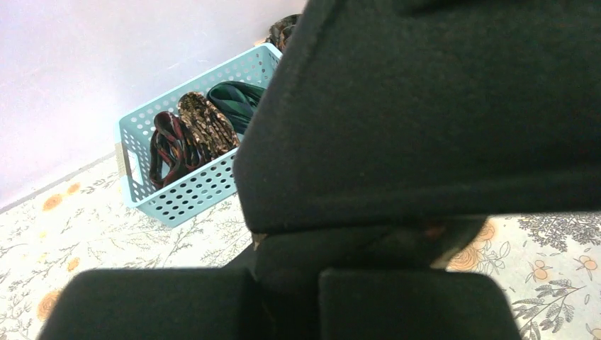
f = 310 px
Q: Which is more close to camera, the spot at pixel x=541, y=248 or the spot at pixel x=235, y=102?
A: The spot at pixel x=541, y=248.
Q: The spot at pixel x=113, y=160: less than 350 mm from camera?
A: No.
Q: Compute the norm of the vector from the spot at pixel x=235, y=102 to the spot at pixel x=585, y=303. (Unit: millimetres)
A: Approx. 479 mm.
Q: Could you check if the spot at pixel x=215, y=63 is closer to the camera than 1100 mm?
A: Yes.
